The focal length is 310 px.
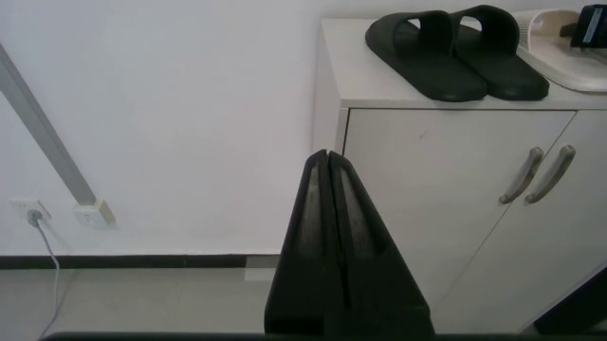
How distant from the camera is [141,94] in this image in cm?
54.5

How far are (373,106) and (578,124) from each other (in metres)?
0.22

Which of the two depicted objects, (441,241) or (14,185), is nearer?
(441,241)

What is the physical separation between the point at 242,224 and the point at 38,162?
0.45 m

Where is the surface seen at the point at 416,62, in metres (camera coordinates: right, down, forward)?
(0.114, -0.110, 0.303)

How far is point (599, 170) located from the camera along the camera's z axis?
13.79 inches

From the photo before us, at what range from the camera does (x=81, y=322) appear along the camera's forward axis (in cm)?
78.3

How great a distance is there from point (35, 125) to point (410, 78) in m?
0.65

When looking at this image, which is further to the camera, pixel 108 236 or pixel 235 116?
pixel 108 236

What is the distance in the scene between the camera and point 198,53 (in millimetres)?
506

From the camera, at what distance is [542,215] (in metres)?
0.40

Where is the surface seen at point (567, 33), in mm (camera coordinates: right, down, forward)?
(326, -172, 371)

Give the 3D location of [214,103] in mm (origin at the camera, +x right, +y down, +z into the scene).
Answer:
(-157, -129, 562)

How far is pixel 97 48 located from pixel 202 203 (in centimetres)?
37.1

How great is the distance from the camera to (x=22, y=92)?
1.723 feet

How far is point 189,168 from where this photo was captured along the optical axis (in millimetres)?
657

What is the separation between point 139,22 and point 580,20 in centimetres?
57.2

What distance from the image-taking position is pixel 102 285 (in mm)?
844

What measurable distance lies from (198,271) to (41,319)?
39.7 centimetres

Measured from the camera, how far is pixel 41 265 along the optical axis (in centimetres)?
86.2

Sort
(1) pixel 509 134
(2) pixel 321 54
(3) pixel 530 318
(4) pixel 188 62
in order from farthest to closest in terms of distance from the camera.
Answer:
1. (3) pixel 530 318
2. (4) pixel 188 62
3. (2) pixel 321 54
4. (1) pixel 509 134

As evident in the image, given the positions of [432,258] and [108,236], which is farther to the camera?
[108,236]

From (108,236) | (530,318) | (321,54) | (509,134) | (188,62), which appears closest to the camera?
(509,134)
